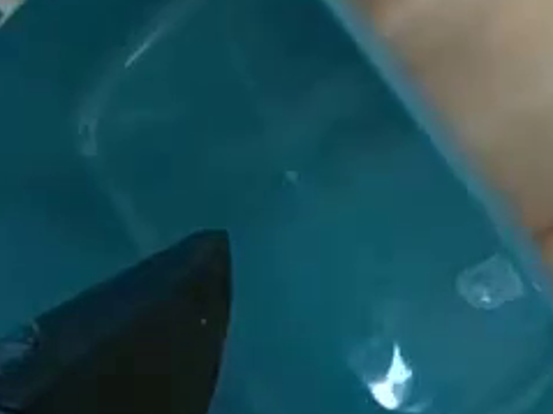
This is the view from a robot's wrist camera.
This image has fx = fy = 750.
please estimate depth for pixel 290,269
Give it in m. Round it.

0.26 meters from the camera.

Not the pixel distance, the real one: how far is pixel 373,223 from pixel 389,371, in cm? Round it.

My estimate is 5 centimeters.

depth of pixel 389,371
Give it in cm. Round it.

25 centimeters.

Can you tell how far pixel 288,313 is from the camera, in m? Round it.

Close to 0.27 meters.

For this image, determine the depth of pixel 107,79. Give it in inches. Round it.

The depth is 11 inches.

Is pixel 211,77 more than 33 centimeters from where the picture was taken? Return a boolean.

false

